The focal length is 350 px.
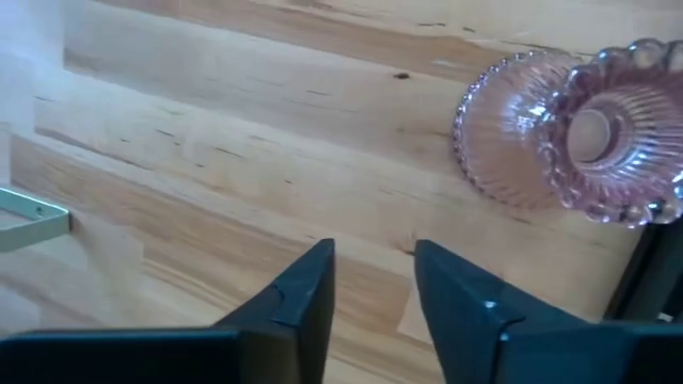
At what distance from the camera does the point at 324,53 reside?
0.558 ft

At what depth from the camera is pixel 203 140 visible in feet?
0.646

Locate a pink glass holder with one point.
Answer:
(582, 139)

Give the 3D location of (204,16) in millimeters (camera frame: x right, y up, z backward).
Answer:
(-76, 94, -183)

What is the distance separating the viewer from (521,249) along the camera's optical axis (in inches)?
6.39

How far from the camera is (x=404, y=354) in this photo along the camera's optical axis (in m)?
0.188

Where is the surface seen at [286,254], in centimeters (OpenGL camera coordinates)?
(-3.4, -3.5, -19.6)

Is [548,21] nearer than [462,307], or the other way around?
[462,307]

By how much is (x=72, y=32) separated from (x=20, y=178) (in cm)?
11.3

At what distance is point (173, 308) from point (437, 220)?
0.178 meters

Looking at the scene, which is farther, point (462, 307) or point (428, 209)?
point (428, 209)

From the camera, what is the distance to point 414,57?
160mm

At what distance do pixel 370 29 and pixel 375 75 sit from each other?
21 millimetres

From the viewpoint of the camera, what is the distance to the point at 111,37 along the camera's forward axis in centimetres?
20.1

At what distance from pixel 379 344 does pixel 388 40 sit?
0.158 meters

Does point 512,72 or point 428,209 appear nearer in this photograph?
point 512,72

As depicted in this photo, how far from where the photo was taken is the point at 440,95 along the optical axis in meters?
0.160

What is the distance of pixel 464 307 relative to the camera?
7.1cm
